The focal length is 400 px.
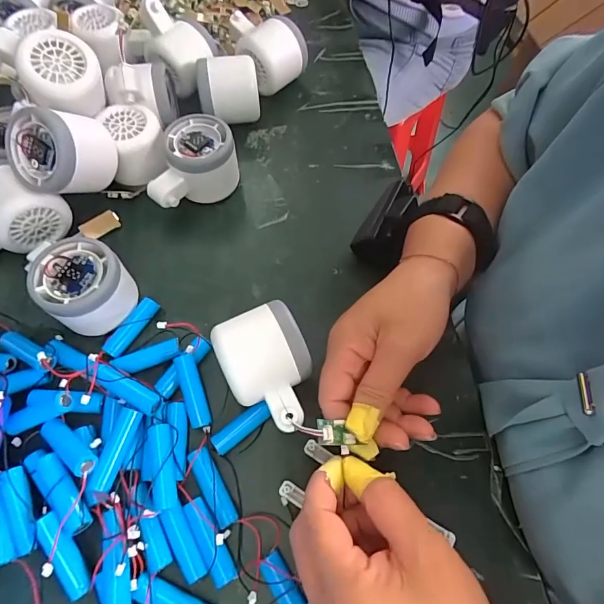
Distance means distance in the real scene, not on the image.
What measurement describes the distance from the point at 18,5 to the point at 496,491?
616mm

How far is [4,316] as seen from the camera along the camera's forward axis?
1.043 ft

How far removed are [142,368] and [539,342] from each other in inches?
10.68

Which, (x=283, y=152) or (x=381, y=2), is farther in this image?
(x=381, y=2)

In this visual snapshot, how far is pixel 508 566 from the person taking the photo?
25.4 centimetres

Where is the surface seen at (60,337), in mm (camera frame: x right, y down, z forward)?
(-184, 27, 309)

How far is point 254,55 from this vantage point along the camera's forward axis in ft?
1.268

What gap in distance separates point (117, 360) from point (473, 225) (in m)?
0.276

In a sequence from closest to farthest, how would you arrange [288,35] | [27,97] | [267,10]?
[27,97]
[288,35]
[267,10]

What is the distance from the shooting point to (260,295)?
334 millimetres

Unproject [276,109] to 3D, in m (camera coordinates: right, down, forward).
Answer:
(-0.027, -0.203, 0.419)

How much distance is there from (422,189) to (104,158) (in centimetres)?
106.2

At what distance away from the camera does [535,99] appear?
0.287 metres

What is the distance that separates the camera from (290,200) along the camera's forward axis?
374mm

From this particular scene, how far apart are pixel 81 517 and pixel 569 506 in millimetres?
279

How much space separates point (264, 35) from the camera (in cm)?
38.4

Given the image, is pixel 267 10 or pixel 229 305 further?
pixel 267 10

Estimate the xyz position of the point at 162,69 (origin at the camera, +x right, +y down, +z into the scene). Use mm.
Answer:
(-130, -217, 371)

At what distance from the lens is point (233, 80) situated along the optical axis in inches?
14.91

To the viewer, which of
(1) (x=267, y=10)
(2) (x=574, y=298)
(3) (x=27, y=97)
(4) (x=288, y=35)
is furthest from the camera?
(1) (x=267, y=10)

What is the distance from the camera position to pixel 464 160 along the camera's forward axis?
31.3 cm

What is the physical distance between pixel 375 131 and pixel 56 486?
40.0 centimetres

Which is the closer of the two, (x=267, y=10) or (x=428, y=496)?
(x=428, y=496)
